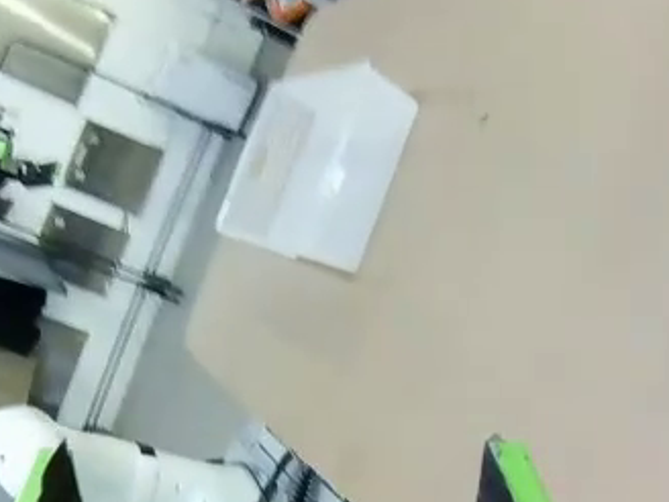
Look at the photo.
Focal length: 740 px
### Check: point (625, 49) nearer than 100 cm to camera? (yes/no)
yes

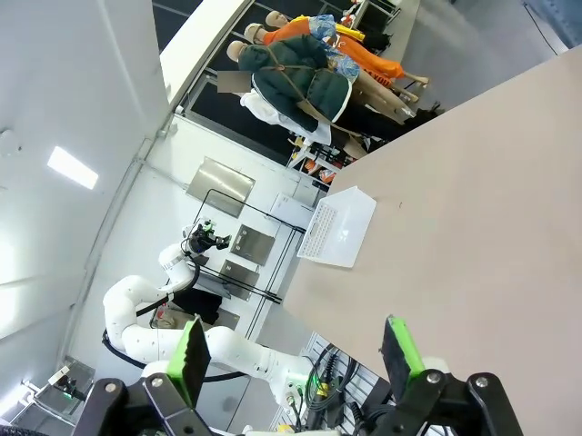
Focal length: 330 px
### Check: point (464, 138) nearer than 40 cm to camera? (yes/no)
no

